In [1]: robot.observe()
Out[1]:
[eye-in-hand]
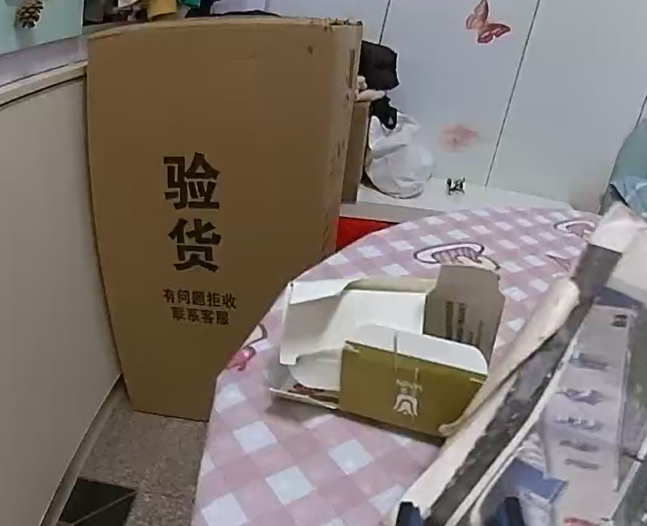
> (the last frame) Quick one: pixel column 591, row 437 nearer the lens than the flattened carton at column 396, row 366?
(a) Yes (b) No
a
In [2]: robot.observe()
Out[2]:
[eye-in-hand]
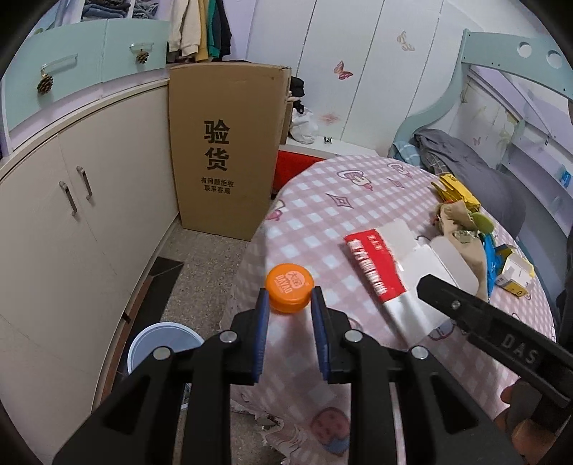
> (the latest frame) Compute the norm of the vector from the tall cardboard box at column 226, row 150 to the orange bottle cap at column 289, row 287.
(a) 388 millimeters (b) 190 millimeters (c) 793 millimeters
c
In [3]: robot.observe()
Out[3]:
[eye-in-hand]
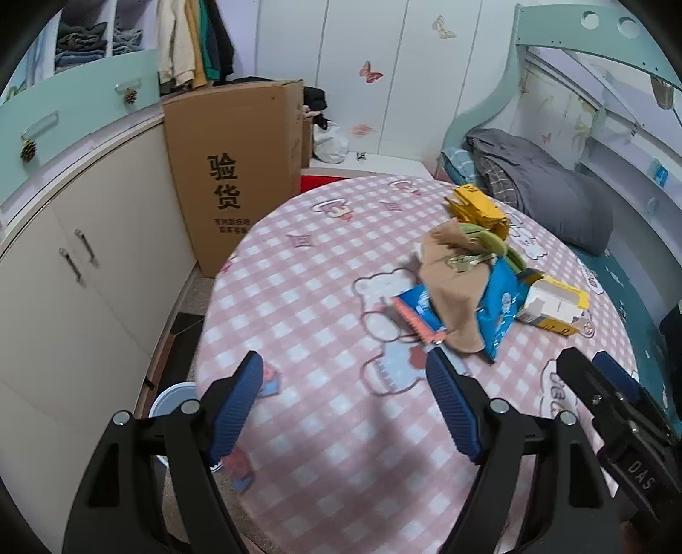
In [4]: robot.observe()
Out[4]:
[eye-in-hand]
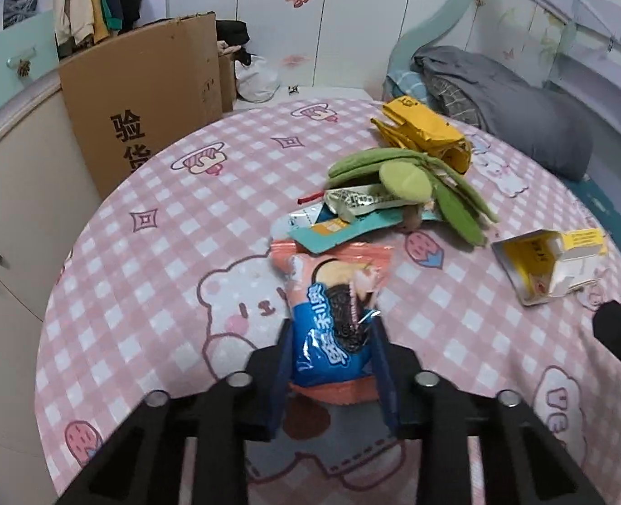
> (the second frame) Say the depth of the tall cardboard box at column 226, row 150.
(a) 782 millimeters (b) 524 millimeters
a
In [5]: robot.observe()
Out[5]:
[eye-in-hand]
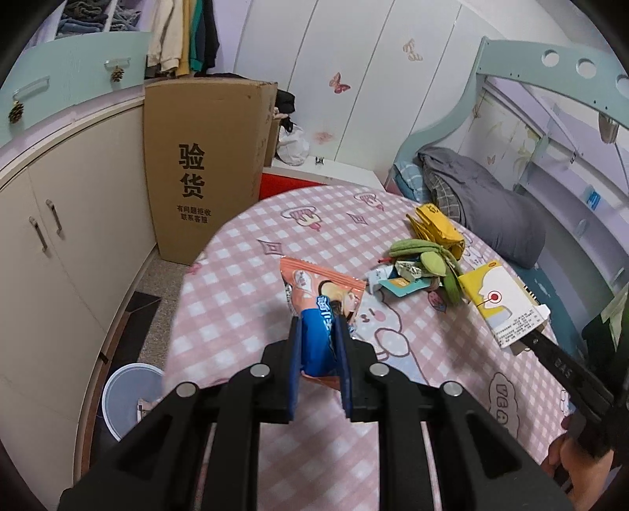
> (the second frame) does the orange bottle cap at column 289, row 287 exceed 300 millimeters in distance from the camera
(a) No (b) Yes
a
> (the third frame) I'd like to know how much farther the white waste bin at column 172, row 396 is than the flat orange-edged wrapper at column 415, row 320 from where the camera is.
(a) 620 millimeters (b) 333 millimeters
b
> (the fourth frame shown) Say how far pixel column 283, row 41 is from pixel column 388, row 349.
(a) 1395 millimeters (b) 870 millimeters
a
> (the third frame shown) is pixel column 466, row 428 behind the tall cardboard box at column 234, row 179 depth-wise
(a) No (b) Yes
a
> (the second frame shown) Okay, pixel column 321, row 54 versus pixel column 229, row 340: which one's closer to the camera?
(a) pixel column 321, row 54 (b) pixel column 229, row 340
b
